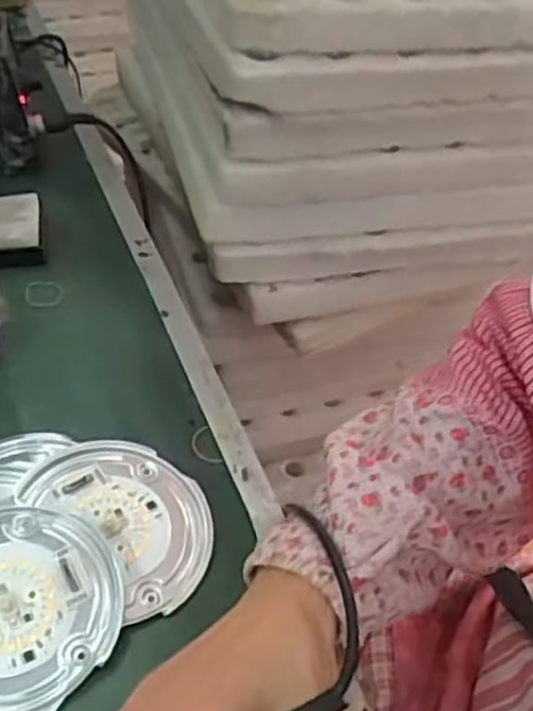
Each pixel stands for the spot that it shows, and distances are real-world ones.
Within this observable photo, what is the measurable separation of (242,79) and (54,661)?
17.71 inches

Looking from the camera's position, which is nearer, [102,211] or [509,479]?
[509,479]

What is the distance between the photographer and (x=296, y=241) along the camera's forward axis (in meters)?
0.700

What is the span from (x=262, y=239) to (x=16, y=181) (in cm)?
22.6

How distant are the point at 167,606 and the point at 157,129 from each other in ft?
2.432

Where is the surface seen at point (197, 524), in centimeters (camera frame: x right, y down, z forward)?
(-3.8, 9.2, 40.2)

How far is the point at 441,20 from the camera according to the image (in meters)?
0.642

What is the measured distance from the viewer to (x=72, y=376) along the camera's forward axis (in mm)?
508

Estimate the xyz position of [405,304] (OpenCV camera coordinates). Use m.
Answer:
(0.145, -0.052, 0.795)

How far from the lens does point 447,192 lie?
0.719 metres

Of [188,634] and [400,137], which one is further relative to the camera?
[400,137]

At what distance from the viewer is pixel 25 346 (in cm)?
51.9

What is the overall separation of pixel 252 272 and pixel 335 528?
1.332 feet

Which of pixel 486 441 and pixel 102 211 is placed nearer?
pixel 486 441

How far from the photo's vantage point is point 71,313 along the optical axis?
21.71 inches

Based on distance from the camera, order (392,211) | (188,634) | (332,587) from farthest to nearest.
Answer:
(392,211), (188,634), (332,587)

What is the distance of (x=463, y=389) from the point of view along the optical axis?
1.293 ft

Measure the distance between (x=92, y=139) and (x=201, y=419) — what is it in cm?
34.3

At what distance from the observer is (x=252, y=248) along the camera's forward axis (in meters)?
0.693

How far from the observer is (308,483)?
1020mm

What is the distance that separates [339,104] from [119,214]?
20.5cm

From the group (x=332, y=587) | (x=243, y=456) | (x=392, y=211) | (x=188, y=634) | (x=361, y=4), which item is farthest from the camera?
(x=392, y=211)

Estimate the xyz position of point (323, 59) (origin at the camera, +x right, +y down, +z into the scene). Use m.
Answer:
(0.046, -0.236, 0.624)
